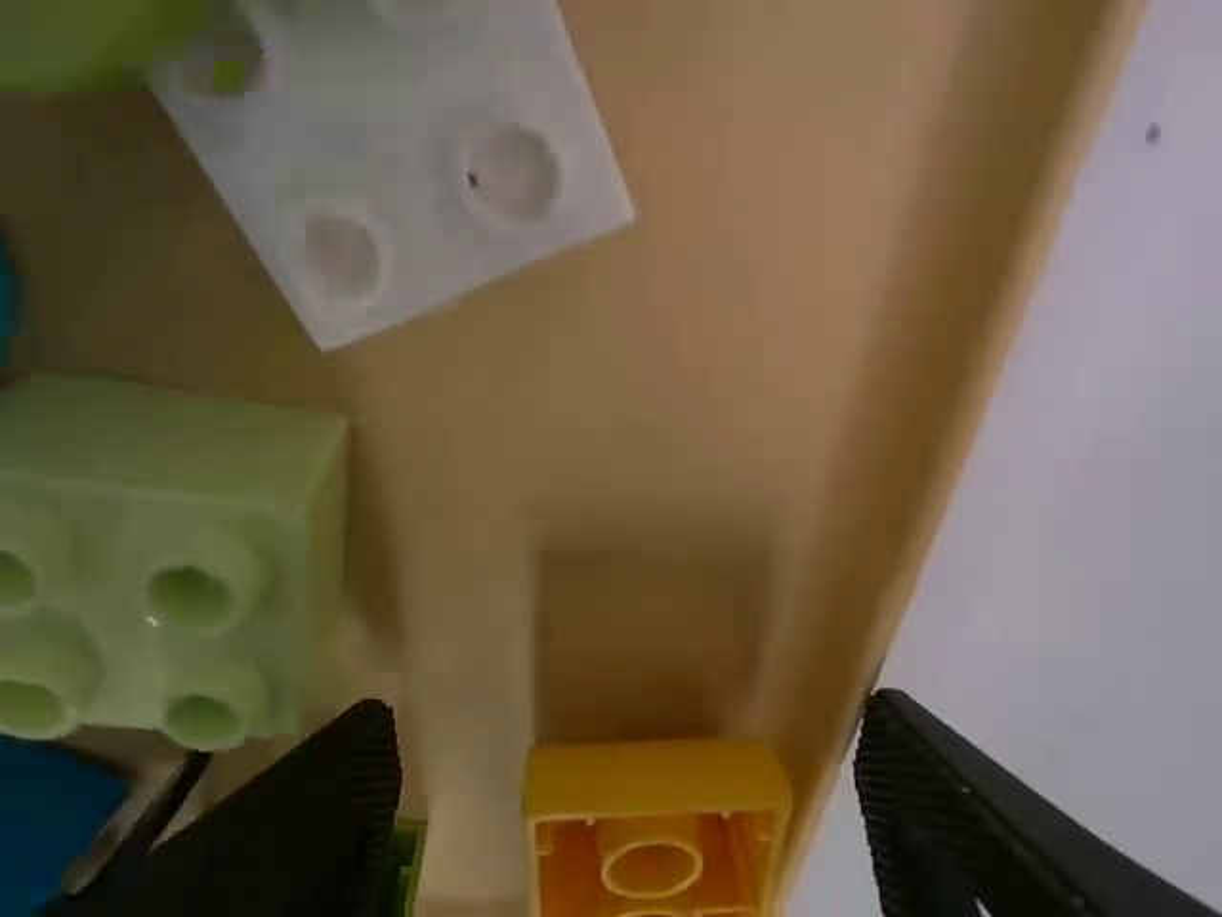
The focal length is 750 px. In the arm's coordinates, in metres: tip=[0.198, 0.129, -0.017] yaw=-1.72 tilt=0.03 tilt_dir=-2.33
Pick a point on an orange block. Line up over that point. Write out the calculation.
Orange block: pixel (653, 782)
Going straight down, the gripper lands at: (631, 736)
Error right in the image ≈ 0.002 m
Error up in the image ≈ 0.000 m
Image right, in the arm's axes = (cos(yaw), sin(yaw)) = (cos(-1.72), sin(-1.72)) = (-0.149, -0.989)
Image up, in the arm's axes = (-sin(yaw), cos(yaw)) = (0.989, -0.149)
Move = error right × image right + error up × image up = 0.002 × (-0.149, -0.989) + 0.000 × (0.989, -0.149) = (0.000, -0.002) m
Target = tip + move = (0.198, 0.129) + (0.000, -0.002) = (0.198, 0.127) m
Distance to move = √(0.000² + (-0.002)²) = 0.002 m
Already lined up (within 0.02 m)? 0.002 < 0.02, so yes
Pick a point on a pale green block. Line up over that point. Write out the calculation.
Pale green block: pixel (161, 556)
Going straight down, the gripper lands at: (631, 736)
Error right in the image ≈ -0.042 m
Error up in the image ≈ 0.037 m
Image right, in the arm's axes = (cos(yaw), sin(yaw)) = (cos(-1.72), sin(-1.72)) = (-0.149, -0.989)
Image up, in the arm's axes = (-sin(yaw), cos(yaw)) = (0.989, -0.149)
Move = error right × image right + error up × image up = -0.042 × (-0.149, -0.989) + 0.037 × (0.989, -0.149) = (0.043, 0.036) m
Target = tip + move = (0.198, 0.129) + (0.043, 0.036) = (0.241, 0.165) m
Distance to move = √(0.043² + 0.036²) = 0.056 m
Already lined up (within 0.02 m)? 0.056 ≥ 0.02, so no
